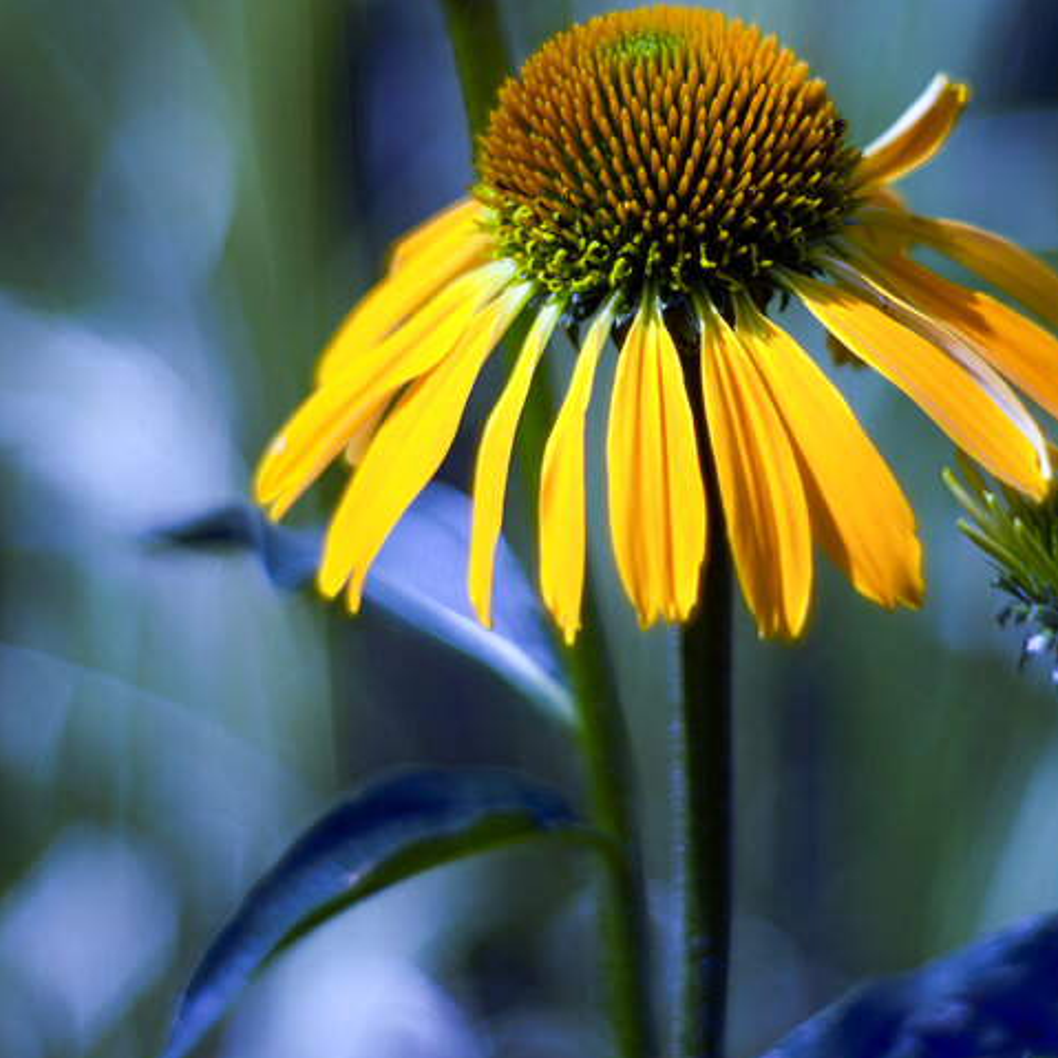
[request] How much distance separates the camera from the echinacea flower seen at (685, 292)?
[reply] Looks like 23.7 centimetres.
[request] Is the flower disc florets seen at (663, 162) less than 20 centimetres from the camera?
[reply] no
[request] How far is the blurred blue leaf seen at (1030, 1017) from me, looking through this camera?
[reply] The depth is 24.9 centimetres.
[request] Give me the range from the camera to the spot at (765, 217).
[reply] Roughly 24.1 centimetres.
